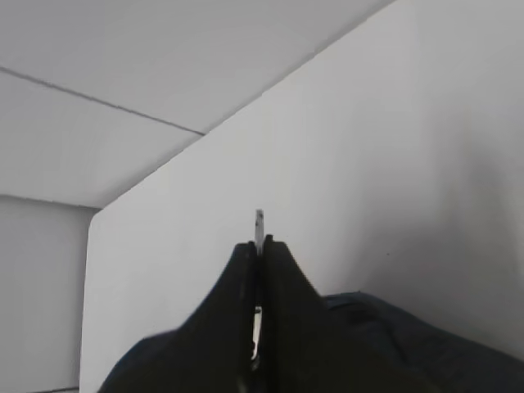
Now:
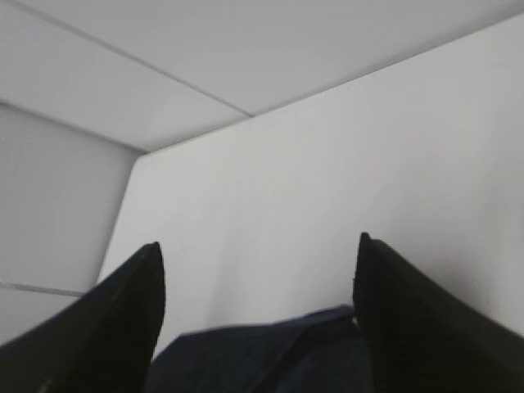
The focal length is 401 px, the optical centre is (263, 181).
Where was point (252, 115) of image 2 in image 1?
[203, 134]
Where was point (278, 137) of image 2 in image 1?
[235, 144]
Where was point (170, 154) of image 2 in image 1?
[125, 201]
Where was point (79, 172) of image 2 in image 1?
[29, 246]
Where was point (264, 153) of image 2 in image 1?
[224, 165]
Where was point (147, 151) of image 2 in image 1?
[100, 208]
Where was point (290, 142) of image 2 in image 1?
[248, 145]
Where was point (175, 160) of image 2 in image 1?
[132, 205]
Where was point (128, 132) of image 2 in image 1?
[76, 188]
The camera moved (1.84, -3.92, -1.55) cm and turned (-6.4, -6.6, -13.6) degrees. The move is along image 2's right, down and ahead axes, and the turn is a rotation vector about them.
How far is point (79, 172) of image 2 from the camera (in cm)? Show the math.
Same point in image 1: (29, 246)
Lens distortion: small
Corrected for the turn = (29, 246) rotated by (6.4, 6.6, 13.6) degrees = (85, 151)
Shift in y = 151 - 172 = -21 px
Pixels from centre = 151 - 181 = -30 px
Depth = (focal length * move down - pixels from centre * move ahead) / shift = (401 * (-3.92) - (-30) * (-1.55)) / (-21) = (-1571.92 - 46.5) / (-21) = -1618.42 / (-21) = 77.1 cm
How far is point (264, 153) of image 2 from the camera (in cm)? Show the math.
Same point in image 1: (224, 165)
Lens distortion: small
Corrected for the turn = (224, 165) rotated by (6.4, 6.6, 13.6) degrees = (280, 117)
Shift in y = 117 - 153 = -36 px
Pixels from centre = 117 - 181 = -64 px
Depth = (focal length * move down - pixels from centre * move ahead) / shift = (401 * (-3.92) - (-64) * (-1.55)) / (-36) = (-1571.92 - 99.2) / (-36) = -1671.12 / (-36) = 46.4 cm
